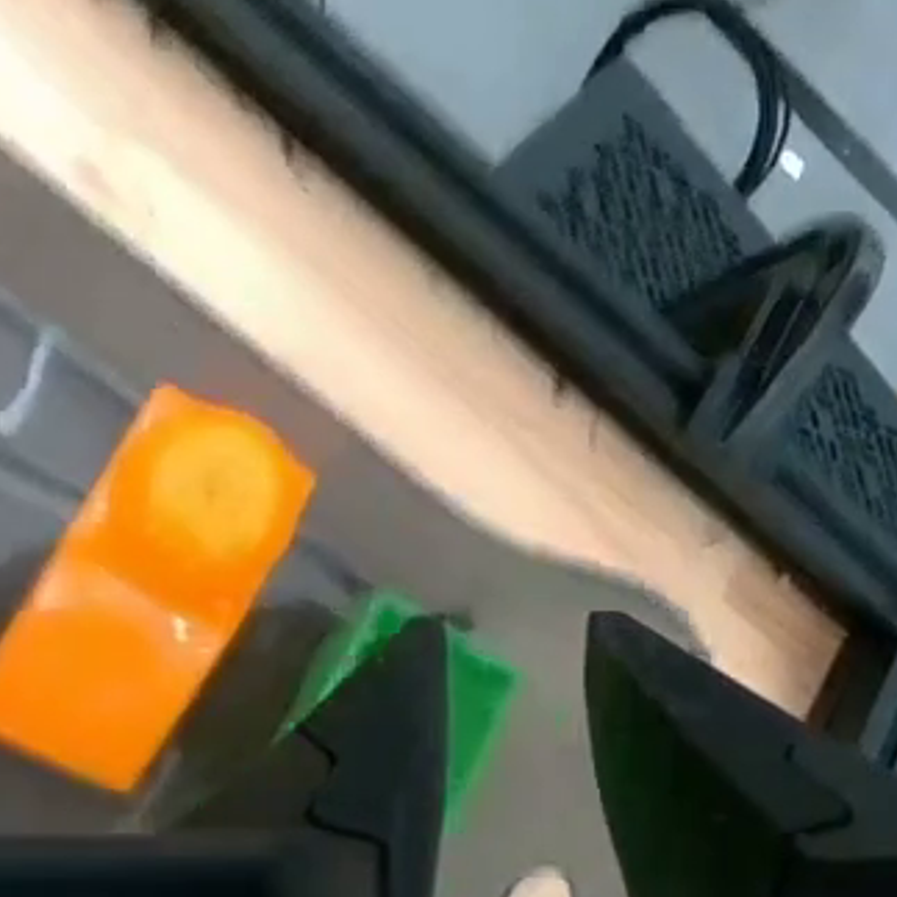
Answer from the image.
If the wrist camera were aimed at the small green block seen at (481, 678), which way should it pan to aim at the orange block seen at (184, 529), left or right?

left

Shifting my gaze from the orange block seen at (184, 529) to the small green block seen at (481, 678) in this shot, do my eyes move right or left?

right

